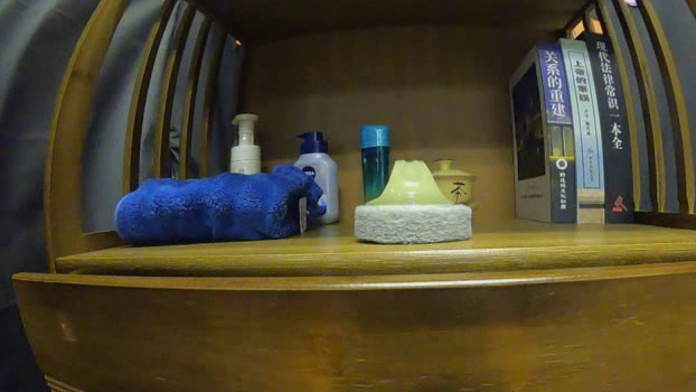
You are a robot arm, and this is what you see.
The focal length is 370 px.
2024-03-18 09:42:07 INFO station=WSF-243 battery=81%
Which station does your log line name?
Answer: WSF-243
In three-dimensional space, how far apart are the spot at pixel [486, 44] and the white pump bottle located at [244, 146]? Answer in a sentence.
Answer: My estimate is 43.9 cm.
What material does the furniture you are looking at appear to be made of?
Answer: Wood
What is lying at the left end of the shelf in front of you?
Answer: It is a rolled-up blue towel.
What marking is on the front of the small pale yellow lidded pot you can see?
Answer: It has a dark Chinese character on it.
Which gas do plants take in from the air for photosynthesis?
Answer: Carbon dioxide
